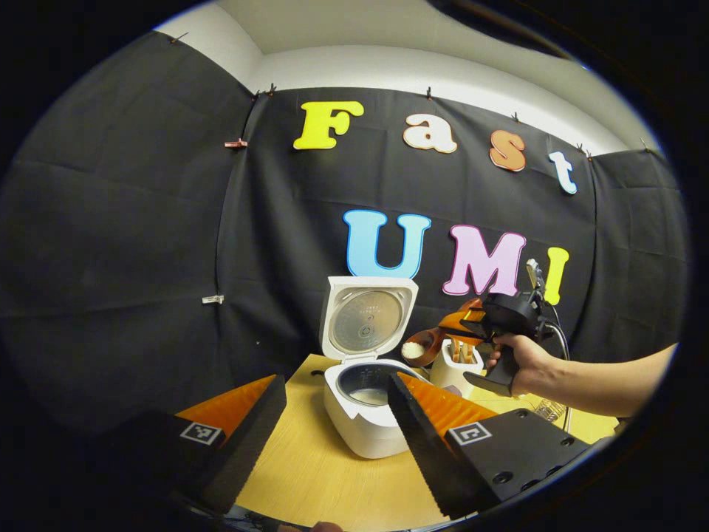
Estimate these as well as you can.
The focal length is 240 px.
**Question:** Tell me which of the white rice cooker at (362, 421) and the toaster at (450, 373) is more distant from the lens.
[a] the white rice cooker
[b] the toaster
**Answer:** [b]

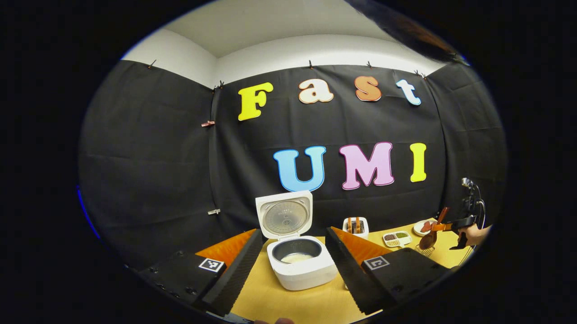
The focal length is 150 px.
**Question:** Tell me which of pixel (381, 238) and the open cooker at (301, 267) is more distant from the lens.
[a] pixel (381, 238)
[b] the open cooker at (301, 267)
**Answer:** [a]

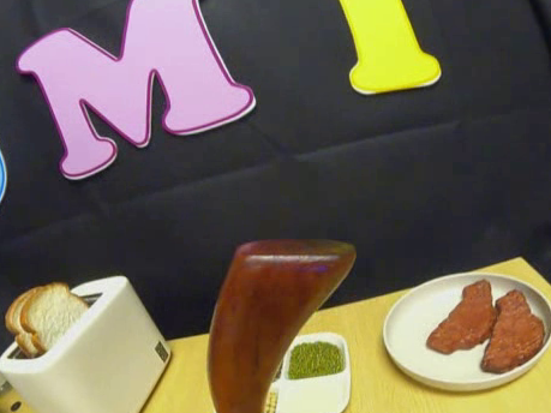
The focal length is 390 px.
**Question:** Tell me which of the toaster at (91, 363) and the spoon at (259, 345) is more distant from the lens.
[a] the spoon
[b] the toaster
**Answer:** [b]

